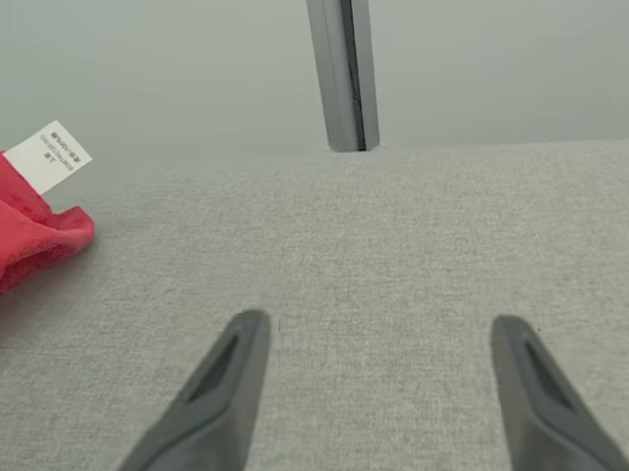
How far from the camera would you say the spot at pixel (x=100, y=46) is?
0.722m
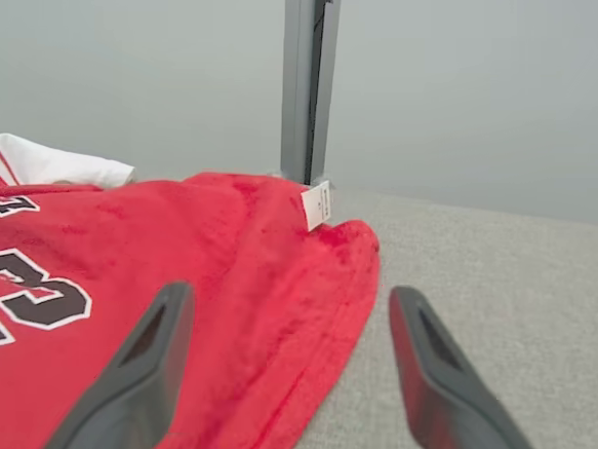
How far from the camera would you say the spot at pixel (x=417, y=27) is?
0.618m
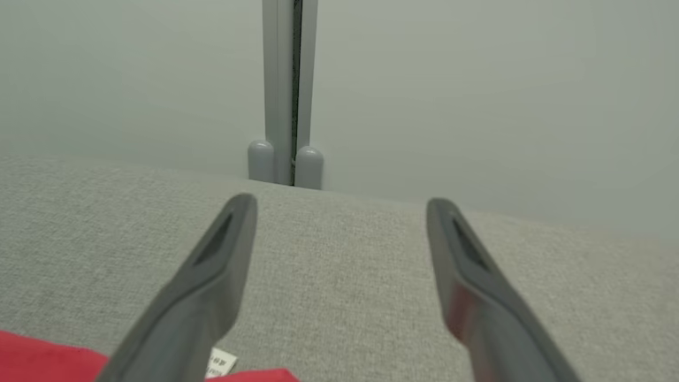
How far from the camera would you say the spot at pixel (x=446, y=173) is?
0.610m
